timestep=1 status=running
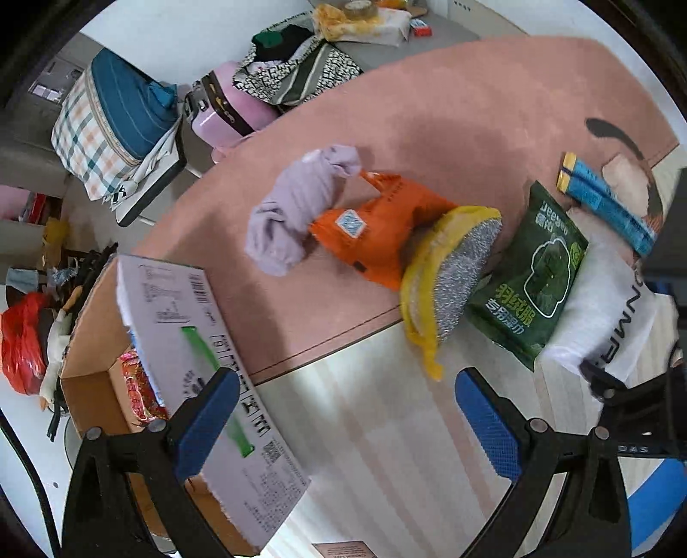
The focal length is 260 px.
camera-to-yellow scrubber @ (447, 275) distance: 6 inches.
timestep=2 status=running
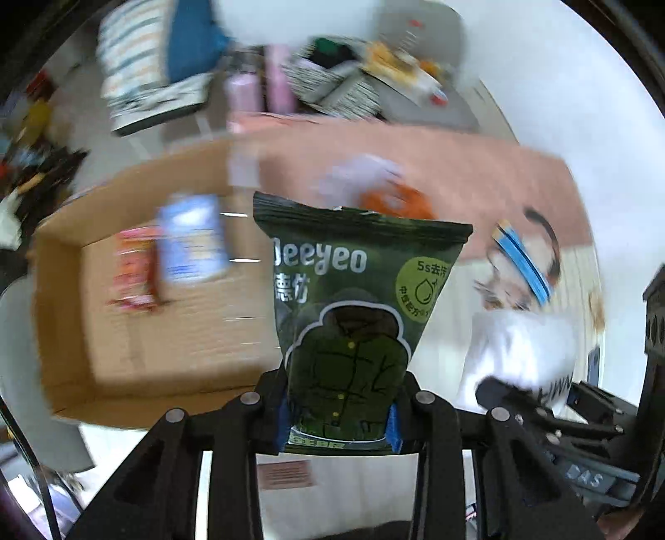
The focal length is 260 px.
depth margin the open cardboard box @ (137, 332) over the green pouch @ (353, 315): 8 inches.
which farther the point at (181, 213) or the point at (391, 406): The point at (181, 213).
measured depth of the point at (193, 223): 10 inches.
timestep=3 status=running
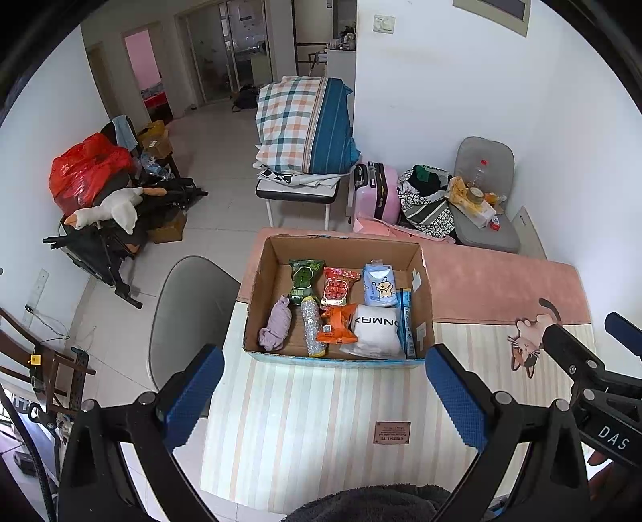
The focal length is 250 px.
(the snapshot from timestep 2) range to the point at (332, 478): 11 inches.
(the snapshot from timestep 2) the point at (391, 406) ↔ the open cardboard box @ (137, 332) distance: 14 inches.
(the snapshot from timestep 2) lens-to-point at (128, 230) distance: 10 inches.
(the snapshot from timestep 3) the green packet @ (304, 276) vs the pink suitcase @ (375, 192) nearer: The green packet.
